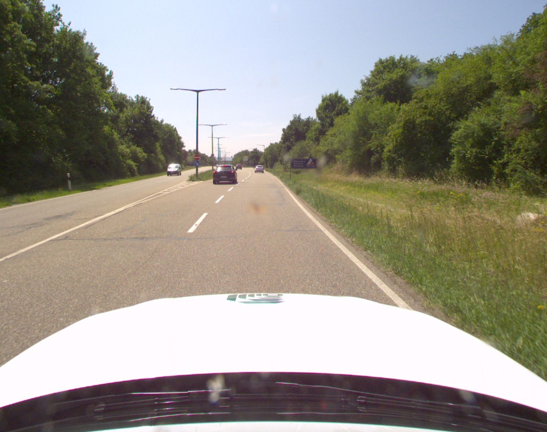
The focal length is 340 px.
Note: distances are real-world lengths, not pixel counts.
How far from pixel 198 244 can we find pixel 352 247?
9.40 ft

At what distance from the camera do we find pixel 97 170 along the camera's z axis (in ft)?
122

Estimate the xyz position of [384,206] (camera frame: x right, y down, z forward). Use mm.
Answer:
(4151, -417, 13614)

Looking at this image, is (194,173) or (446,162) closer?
(446,162)

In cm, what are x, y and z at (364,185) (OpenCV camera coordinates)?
(537, -188, 2112)

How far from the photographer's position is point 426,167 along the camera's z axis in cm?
2488

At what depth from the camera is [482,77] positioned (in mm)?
24366

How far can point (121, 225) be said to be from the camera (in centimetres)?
884

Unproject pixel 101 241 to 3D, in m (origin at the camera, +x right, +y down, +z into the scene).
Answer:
(-3.55, 0.50, 6.98)

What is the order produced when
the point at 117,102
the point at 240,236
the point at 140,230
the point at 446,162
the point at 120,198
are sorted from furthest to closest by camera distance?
the point at 117,102 > the point at 446,162 > the point at 120,198 > the point at 140,230 > the point at 240,236

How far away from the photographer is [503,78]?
2008 centimetres

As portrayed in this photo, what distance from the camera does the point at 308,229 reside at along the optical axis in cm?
806

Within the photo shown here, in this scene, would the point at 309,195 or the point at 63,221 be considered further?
the point at 309,195

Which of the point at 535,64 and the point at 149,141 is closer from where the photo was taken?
the point at 535,64

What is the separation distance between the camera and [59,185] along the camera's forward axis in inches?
1028

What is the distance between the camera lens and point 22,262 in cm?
561

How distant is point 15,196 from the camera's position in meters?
18.3

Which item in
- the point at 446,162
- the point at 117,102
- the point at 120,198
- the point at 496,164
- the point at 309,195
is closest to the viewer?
the point at 309,195

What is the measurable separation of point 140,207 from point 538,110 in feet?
58.1

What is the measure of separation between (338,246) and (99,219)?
6.94 meters

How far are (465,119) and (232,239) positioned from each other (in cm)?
1945

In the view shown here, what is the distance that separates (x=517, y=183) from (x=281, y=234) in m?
15.1

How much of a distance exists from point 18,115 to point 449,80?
28999 mm
